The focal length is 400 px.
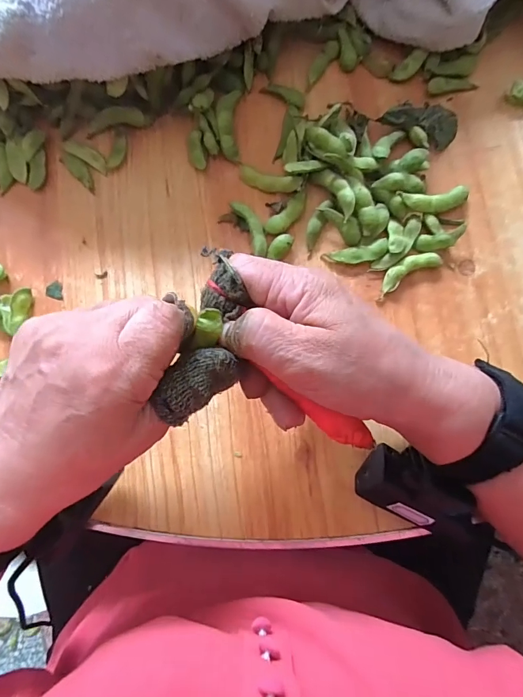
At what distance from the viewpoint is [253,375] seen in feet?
0.688

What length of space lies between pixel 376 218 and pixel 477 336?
0.112 m

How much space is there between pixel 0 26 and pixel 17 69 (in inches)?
0.85

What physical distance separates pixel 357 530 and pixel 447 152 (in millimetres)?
287

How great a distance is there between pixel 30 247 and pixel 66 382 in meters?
0.185

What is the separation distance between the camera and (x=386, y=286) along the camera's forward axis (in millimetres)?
287

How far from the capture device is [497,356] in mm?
284

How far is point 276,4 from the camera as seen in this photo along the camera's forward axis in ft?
0.874

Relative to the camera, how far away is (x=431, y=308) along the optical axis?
0.288 m

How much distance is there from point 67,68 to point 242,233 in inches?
5.91

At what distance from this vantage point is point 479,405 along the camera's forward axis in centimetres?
18.8

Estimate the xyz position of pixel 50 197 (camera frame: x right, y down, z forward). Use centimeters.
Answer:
(-16.1, -11.6, 30.4)

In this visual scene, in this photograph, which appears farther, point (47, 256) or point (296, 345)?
point (47, 256)

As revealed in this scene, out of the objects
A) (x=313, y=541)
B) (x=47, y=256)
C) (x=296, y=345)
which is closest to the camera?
(x=296, y=345)

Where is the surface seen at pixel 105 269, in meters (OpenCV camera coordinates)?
(-0.117, -0.059, 0.296)

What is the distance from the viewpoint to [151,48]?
9.99 inches

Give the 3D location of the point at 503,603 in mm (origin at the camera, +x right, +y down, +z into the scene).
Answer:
(585, 618, 959)

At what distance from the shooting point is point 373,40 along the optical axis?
1.024 feet

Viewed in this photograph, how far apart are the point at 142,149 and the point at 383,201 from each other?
189mm

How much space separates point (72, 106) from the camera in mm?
294

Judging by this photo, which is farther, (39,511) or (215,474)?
(215,474)

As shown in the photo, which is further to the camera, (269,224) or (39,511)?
(269,224)

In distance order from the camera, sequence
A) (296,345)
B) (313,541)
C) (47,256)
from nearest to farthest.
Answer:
(296,345)
(313,541)
(47,256)
